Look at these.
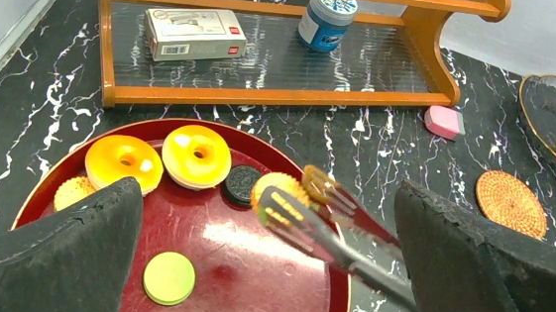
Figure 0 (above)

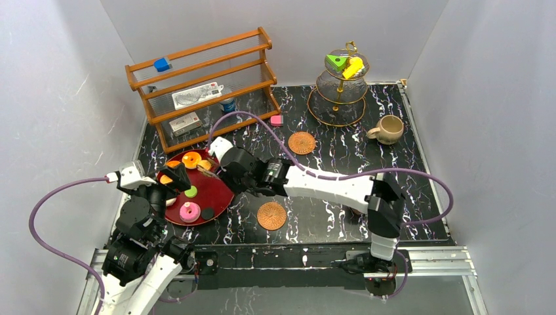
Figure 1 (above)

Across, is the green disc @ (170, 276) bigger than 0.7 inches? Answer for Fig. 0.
Yes.
